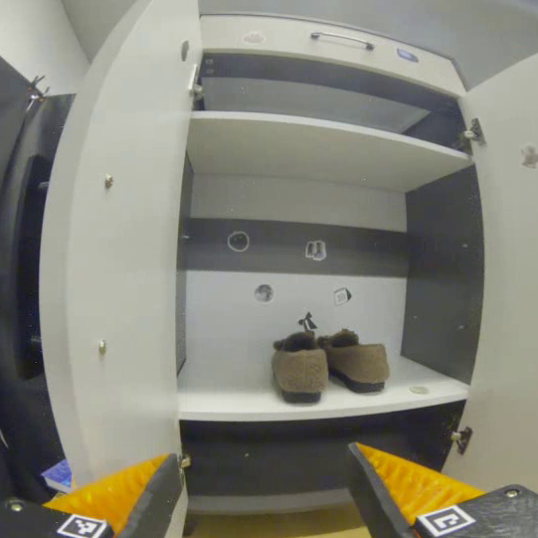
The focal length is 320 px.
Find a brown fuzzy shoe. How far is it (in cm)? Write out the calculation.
Position in the image: (299, 363)
Edges: (272, 373), (326, 363)
Apparent size = sqrt((326 - 272)^2 + (373 - 363)^2) = 55 px
Physical size ≈ 8.1 cm
Depth = focal length * physical size / apparent size = 320 * 8.1 / 55 = 47.1 cm
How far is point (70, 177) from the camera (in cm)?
11.7
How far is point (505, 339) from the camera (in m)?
0.357
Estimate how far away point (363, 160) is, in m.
0.500
